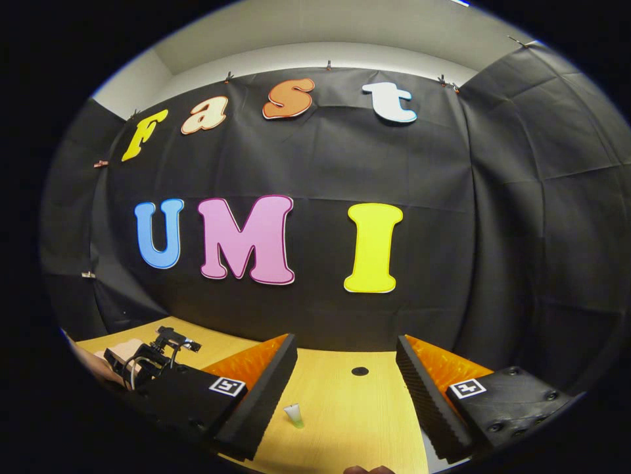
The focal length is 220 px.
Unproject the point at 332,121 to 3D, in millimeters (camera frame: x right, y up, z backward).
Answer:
(41, 424, -585)

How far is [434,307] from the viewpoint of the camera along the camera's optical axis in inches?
22.13

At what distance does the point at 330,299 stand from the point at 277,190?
39.9cm

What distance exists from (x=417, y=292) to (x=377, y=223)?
0.273 m

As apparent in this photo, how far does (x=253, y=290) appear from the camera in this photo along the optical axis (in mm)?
636

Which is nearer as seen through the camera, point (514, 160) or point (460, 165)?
point (514, 160)

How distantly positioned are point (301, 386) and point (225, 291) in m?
0.421

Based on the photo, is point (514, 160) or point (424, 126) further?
point (424, 126)

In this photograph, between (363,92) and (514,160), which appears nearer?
(514,160)

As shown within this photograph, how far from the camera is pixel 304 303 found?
61.7 centimetres

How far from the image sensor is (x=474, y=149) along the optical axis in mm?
510

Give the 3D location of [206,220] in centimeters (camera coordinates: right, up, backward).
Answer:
(-36.8, 6.5, -63.3)

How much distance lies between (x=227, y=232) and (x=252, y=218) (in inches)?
3.97

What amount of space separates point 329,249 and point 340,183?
218 millimetres

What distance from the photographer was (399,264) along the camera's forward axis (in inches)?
22.45

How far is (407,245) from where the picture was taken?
564 mm

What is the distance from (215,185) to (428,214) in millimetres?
685

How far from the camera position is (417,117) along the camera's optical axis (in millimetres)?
552

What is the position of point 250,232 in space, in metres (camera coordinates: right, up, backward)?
(-0.197, 0.018, -0.614)

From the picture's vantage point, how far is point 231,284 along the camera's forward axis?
64.4cm

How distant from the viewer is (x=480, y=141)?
48.4cm
